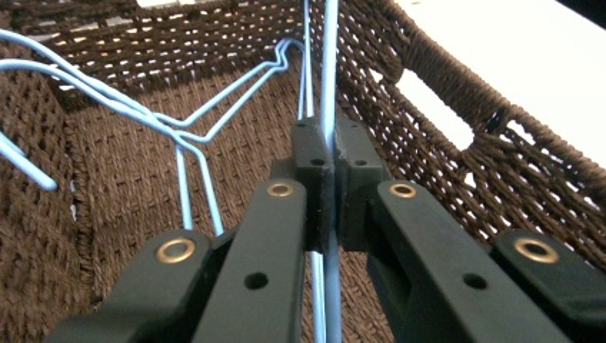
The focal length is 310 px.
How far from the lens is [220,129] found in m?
0.279

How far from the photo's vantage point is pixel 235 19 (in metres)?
0.301

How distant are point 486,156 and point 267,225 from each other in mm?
190

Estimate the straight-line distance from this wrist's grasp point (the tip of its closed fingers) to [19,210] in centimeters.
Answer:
13.7

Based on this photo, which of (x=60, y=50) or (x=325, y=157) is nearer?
(x=325, y=157)

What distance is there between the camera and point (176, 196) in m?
0.238

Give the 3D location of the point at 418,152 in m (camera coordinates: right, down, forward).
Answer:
(0.093, -0.016, 0.250)

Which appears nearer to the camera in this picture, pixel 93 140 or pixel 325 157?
pixel 325 157

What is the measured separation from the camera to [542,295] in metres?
0.053

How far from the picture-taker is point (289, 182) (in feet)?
0.267

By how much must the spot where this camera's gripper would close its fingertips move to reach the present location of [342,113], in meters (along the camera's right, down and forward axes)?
(0.036, -0.055, 0.211)

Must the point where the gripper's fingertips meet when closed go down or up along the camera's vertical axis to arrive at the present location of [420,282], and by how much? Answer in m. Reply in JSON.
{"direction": "down", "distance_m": 0.026}

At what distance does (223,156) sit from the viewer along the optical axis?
10.41 inches

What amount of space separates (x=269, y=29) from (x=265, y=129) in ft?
0.391

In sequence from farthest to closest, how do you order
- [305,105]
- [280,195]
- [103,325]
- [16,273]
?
[305,105], [16,273], [280,195], [103,325]

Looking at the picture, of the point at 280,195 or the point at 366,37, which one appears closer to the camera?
the point at 280,195

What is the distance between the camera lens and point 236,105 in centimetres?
29.1

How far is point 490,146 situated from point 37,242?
0.851ft

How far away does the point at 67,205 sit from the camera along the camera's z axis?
0.206 meters

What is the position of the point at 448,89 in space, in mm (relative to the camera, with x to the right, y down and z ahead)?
(100, -57, 213)

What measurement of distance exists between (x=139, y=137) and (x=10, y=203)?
0.137 m

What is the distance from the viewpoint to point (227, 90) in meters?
0.297

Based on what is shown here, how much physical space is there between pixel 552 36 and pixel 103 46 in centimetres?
62.1

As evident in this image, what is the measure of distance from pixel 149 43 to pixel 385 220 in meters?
0.284

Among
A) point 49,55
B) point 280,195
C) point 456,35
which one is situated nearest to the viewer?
point 280,195

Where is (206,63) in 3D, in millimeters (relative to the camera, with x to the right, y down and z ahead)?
(-99, -111, 318)

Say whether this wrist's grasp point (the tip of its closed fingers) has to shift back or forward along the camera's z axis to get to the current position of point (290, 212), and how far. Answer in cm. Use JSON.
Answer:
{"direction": "back", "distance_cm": 3.7}
